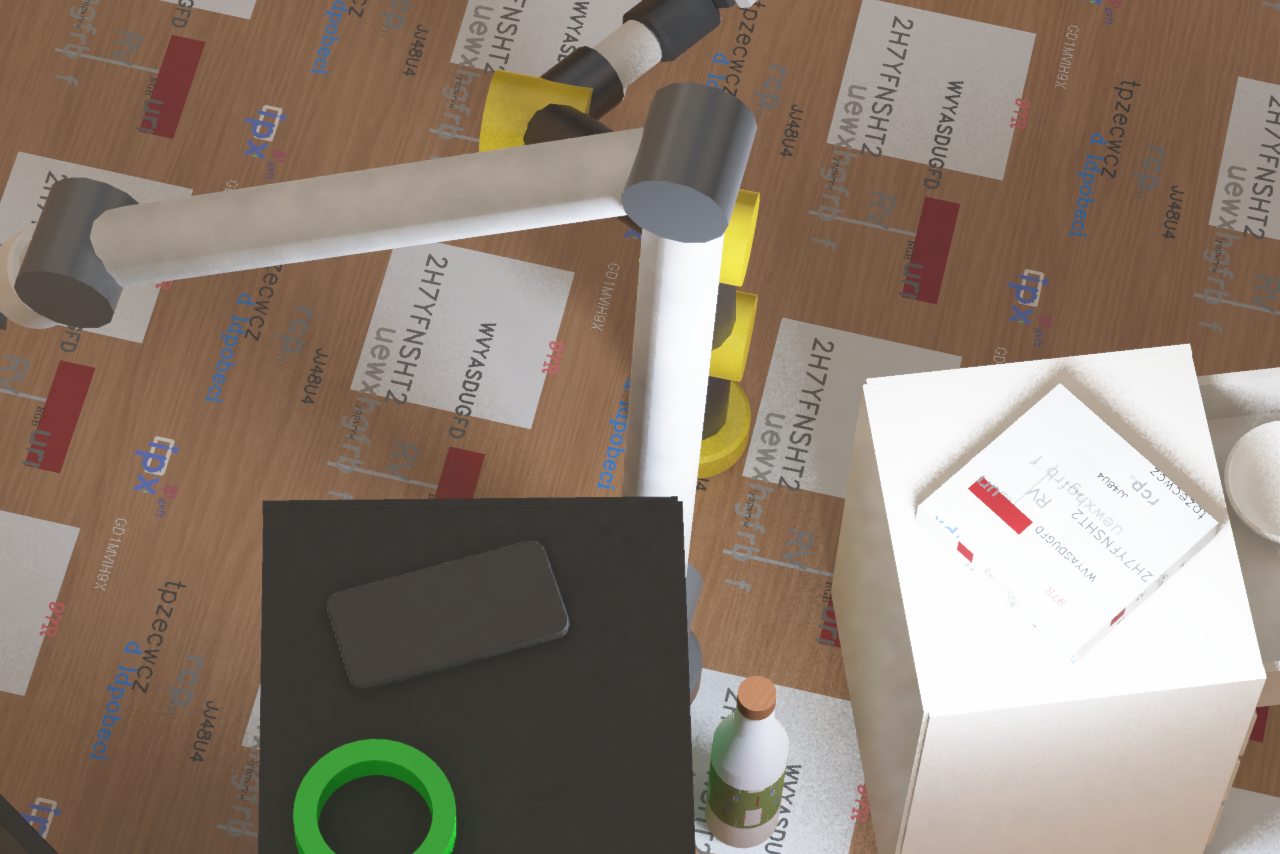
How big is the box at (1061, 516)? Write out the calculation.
Actual span ≈ 16.8 cm
Opposite edges: (985, 447), (1149, 596)
Apparent span = √((1149 − 985)² + (596 − 447)²) = 222 px
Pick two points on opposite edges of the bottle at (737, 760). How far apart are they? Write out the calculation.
Actual span ≈ 5.8 cm
Opposite edges: (711, 757), (785, 766)
Apparent span = √((785 − 711)² + (766 − 757)²) = 75 px
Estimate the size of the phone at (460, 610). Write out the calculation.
Actual span ≈ 15.3 cm
Opposite edges: (338, 644), (557, 585)
Apparent span = √((557 − 338)² + (644 − 585)²) = 227 px
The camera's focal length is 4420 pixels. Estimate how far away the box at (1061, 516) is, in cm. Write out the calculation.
Depth = focal length × actual span ÷ apparent span = 4420 × 16.8 ÷ 222 = 334.5 cm
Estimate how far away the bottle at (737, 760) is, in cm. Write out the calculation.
Depth = focal length × actual span ÷ apparent span = 4420 × 5.8 ÷ 75 = 341.8 cm
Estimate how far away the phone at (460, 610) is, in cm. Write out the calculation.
Depth = focal length × actual span ÷ apparent span = 4420 × 15.3 ÷ 227 = 297.9 cm
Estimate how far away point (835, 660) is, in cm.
365.6
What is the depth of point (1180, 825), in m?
3.50
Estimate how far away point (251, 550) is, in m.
3.69
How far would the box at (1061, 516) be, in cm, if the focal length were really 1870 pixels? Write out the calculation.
Depth = focal length × actual span ÷ apparent span = 1870 × 16.8 ÷ 222 = 141.5 cm
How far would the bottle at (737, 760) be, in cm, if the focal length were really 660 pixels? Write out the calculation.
Depth = focal length × actual span ÷ apparent span = 660 × 5.8 ÷ 75 = 51.0 cm
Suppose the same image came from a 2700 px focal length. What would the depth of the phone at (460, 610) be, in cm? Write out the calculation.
Depth = focal length × actual span ÷ apparent span = 2700 × 15.3 ÷ 227 = 182.0 cm
